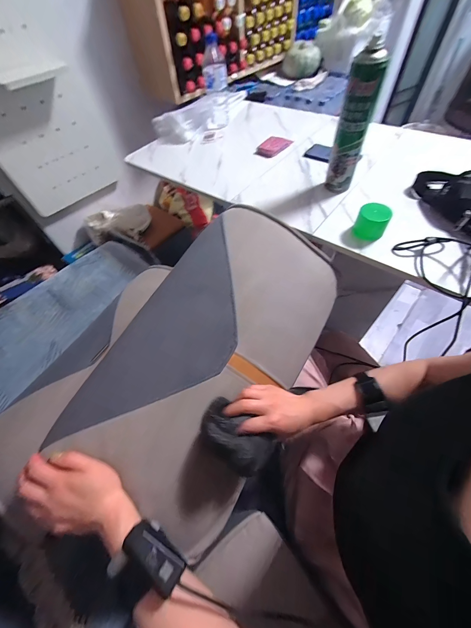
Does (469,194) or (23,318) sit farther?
(23,318)

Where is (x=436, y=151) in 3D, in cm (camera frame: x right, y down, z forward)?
(64.7, -52.3, 78.6)

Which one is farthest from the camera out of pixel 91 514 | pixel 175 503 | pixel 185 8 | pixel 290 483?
pixel 185 8

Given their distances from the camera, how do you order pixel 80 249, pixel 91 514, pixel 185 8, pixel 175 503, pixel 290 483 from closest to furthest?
pixel 91 514 → pixel 175 503 → pixel 290 483 → pixel 185 8 → pixel 80 249

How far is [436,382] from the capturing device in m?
0.35

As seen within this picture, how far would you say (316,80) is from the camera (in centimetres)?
117.0

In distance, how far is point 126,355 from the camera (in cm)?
47.2

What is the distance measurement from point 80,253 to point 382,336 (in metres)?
1.50

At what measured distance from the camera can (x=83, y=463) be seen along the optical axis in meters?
0.34

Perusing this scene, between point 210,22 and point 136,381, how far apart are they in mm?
1182

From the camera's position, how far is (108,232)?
1.03 meters

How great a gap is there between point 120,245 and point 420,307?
1.34m

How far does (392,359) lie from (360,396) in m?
0.85

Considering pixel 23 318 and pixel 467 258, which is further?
pixel 23 318

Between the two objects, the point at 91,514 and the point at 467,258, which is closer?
the point at 91,514

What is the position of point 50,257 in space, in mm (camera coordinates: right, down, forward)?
(-976, -296, 1287)

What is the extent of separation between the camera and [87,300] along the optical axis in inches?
33.12

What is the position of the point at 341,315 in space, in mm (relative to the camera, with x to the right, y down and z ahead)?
(437, 4, 1011)

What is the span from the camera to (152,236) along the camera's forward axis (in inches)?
49.10

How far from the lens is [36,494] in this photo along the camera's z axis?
0.33 metres

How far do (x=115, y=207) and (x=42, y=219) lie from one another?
310 mm

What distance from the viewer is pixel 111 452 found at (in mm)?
363

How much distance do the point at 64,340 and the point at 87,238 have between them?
1.902 feet
